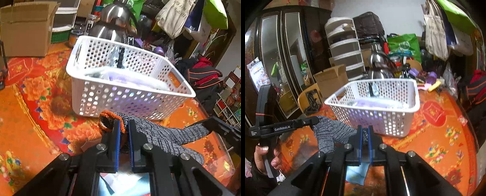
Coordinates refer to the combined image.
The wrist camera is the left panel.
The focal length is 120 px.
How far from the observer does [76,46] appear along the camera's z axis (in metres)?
0.242

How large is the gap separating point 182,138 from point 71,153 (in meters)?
0.198

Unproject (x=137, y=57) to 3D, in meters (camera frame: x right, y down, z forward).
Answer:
(0.057, -0.134, 0.383)

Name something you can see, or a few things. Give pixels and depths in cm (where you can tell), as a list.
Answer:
- white perforated basket [126, 103]: 23.3 cm
- cardboard box [25, 28]
- grey knitted glove [158, 136]
- steel kettle [111, 18]: 35.9 cm
- table [19, 124]

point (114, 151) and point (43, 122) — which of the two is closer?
point (114, 151)

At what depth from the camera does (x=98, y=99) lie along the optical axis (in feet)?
0.708

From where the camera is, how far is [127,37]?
439 millimetres

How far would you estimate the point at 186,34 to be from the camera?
0.816 m

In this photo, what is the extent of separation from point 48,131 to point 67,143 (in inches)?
1.92

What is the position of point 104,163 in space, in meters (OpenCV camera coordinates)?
(-0.010, 0.041, 0.068)

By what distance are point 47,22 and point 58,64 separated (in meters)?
0.157

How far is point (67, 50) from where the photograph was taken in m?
0.455

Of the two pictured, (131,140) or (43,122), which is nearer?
(131,140)

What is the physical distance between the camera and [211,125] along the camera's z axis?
15.1 centimetres

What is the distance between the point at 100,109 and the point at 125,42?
31.3 centimetres

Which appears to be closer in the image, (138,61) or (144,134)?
(144,134)

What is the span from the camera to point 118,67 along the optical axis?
332 mm

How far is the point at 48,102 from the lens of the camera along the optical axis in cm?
25.9
